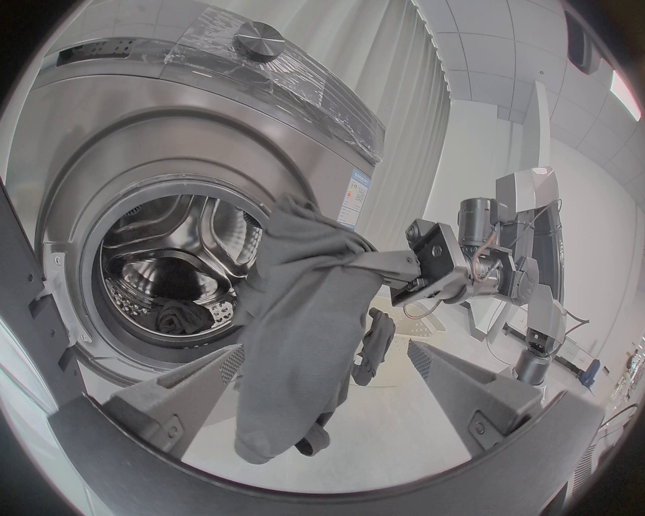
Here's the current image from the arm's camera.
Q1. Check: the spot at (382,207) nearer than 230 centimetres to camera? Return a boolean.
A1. true

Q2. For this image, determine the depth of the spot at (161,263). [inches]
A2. 14.8 inches

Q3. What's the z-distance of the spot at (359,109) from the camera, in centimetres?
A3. 23.8 centimetres

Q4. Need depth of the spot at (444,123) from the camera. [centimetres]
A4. 158.7 centimetres

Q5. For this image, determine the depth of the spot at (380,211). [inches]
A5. 50.8 inches

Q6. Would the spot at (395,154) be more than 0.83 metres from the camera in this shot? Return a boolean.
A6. true

